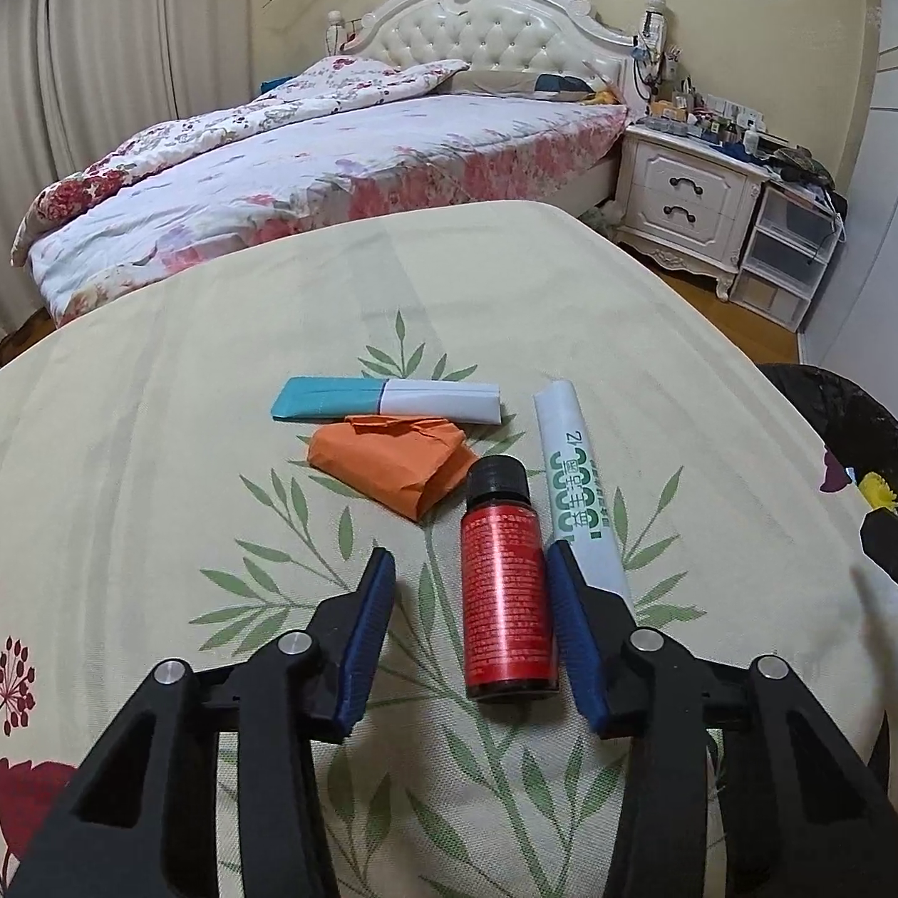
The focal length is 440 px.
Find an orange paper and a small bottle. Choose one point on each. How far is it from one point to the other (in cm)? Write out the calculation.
Orange paper: at (401, 462), depth ≈ 13.9 cm
Small bottle: at (508, 638), depth ≈ 9.5 cm
Offset across the image ≈ 5.1 cm
Depth offset = 13.9 - 9.5 = 4.4 cm
Straight-line distance = √(offset across the image² + depth offset²) = √(5.1² + 4.4²) = 6.7 cm
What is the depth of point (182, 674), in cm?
6.2
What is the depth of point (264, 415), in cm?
17.0
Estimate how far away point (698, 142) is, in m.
1.12
